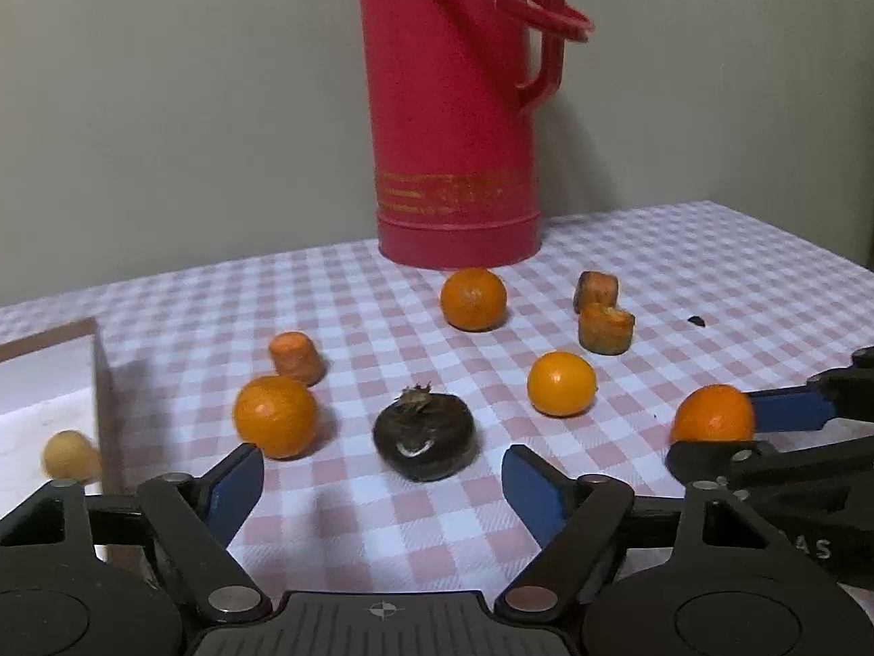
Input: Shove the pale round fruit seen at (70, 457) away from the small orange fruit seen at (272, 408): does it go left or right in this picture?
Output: left
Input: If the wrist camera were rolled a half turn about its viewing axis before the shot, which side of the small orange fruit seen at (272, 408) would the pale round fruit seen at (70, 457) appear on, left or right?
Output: right
